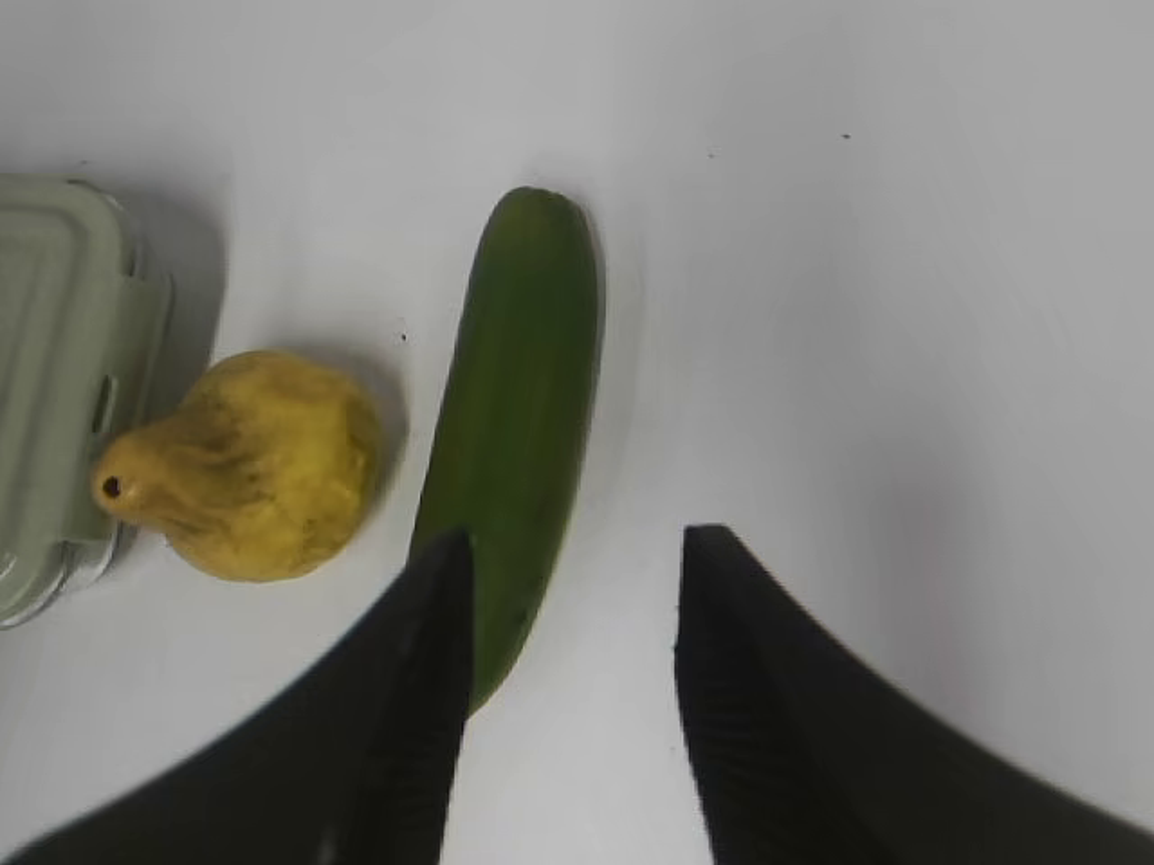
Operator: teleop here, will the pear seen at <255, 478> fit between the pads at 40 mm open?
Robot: Nope
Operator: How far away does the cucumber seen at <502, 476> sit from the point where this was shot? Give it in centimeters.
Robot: The depth is 27.7 cm.
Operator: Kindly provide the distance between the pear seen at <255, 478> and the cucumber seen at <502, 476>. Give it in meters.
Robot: About 0.073 m, straight-line.
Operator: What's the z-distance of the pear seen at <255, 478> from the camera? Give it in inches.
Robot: I'd say 10.3 in.
